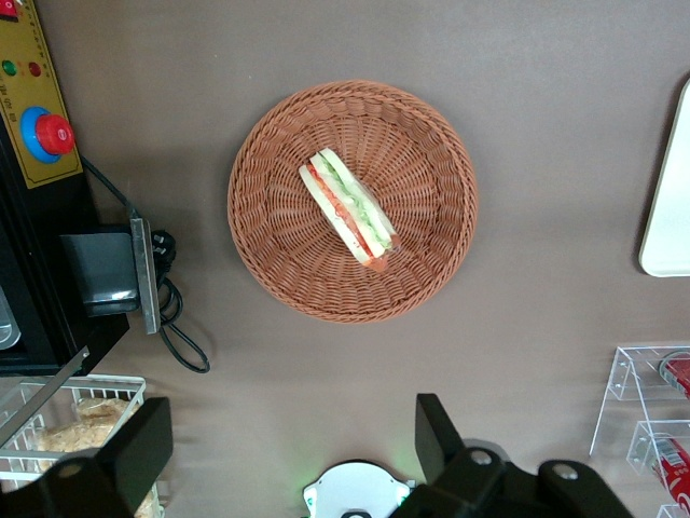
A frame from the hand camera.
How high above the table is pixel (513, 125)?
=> It's 0 millimeters up.
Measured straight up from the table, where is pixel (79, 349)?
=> It's 120 millimeters up.
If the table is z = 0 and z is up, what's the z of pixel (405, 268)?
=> It's 21 millimeters up.
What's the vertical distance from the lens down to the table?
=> The camera is at 533 millimeters.
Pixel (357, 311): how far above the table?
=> Its height is 47 millimeters.
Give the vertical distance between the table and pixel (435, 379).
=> It's 0 millimeters up.
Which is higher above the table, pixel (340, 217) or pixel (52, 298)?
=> It's pixel (52, 298).
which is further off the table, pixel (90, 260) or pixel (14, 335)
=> It's pixel (14, 335).
